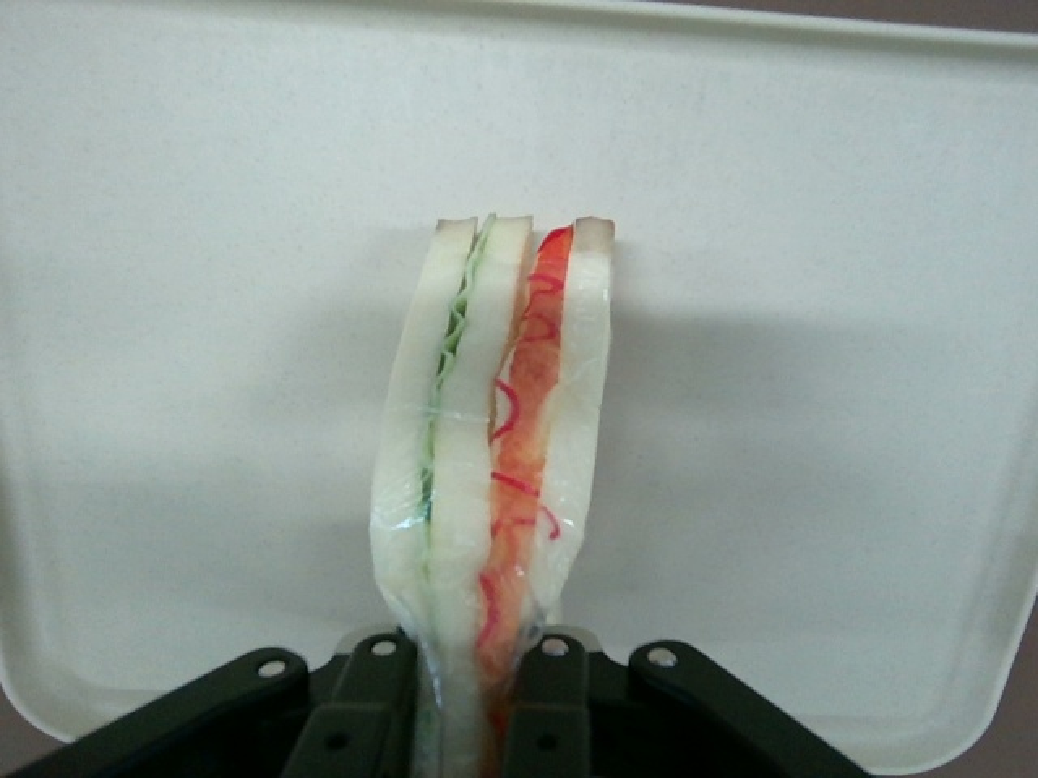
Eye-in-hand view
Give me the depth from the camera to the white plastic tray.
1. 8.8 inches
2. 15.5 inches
1.

